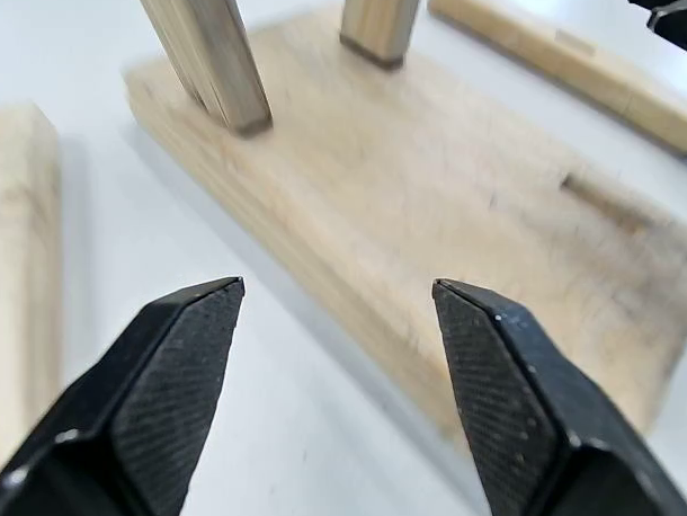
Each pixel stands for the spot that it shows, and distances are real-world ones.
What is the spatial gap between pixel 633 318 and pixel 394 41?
17.3cm

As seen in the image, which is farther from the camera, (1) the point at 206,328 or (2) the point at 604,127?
(2) the point at 604,127

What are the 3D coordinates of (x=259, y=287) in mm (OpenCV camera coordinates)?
(-37, 13, 149)

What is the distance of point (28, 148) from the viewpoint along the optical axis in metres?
0.15

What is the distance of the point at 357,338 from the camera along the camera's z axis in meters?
0.14

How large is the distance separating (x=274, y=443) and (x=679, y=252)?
197 mm

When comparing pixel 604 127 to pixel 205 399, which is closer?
pixel 205 399

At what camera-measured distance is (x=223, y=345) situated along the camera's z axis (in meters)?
0.08

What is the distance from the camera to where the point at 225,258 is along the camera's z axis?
15.5cm

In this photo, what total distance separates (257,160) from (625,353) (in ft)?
0.54

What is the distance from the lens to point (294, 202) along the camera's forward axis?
0.14 meters

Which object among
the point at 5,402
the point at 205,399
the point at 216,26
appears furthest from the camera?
the point at 216,26

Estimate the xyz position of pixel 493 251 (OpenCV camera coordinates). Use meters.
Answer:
(0.063, -0.003, 0.143)

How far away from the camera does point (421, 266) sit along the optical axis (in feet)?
0.44

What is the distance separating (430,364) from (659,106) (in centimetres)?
27.1

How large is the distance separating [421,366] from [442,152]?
0.357 ft

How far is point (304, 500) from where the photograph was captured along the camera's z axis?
0.11 metres

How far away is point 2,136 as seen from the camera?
0.506 feet

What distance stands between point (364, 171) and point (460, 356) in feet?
0.34

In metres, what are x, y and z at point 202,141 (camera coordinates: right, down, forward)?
(-0.063, -0.052, 0.156)

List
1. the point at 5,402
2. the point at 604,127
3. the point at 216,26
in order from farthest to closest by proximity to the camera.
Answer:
the point at 604,127 → the point at 216,26 → the point at 5,402

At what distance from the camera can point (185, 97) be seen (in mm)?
168
